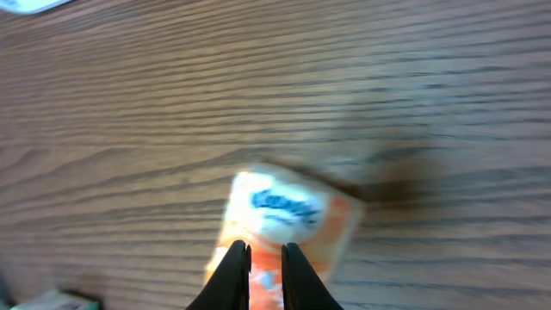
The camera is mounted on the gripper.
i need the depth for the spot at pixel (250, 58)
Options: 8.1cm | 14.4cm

14.4cm

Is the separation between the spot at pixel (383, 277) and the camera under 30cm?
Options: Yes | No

Yes

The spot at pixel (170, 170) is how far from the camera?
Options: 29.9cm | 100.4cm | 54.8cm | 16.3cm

16.3cm

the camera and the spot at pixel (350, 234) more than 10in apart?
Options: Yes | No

No

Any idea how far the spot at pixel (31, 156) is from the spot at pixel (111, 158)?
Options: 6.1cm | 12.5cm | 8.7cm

8.7cm

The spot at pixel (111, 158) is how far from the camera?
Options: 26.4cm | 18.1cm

18.1cm

